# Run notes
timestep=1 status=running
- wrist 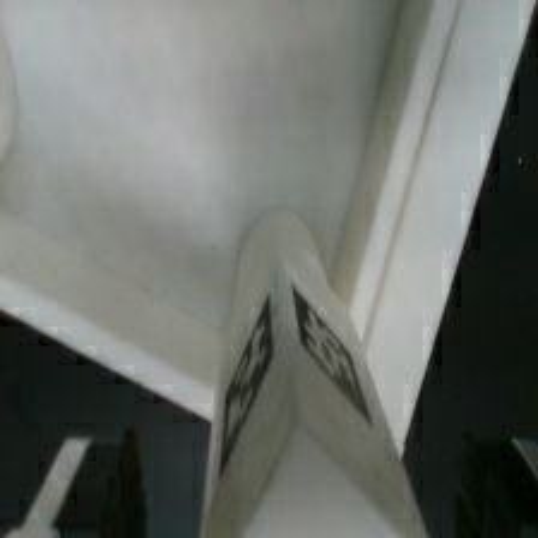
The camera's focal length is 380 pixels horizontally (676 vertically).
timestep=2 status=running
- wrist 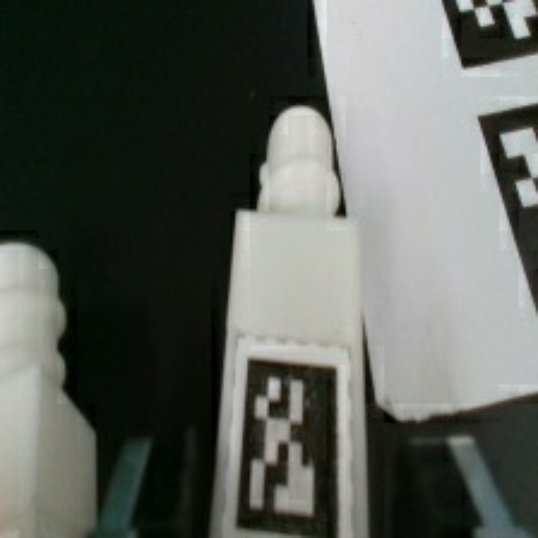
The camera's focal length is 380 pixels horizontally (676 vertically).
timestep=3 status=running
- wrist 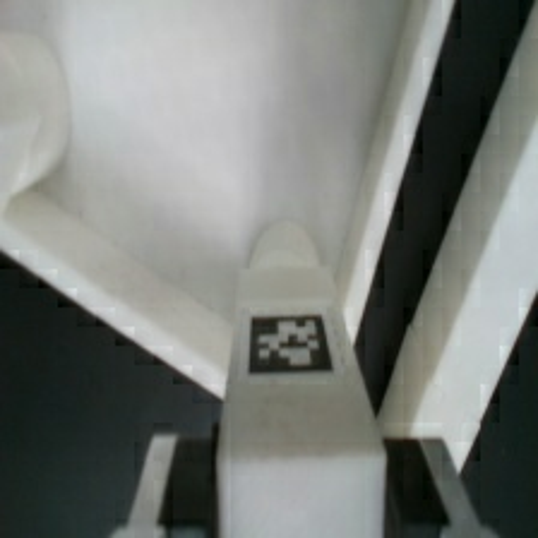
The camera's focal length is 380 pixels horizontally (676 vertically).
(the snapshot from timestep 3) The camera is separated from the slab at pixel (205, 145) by 15.7 cm.
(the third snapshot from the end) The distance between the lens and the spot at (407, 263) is 12.0 cm.
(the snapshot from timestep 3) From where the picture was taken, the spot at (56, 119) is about 15.1 cm away.
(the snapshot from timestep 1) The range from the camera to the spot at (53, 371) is 14.9 cm.
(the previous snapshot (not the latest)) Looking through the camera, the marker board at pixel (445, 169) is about 13.6 cm away.
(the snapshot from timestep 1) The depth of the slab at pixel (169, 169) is 13.6 cm.
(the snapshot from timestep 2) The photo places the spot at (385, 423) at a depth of 11.0 cm.
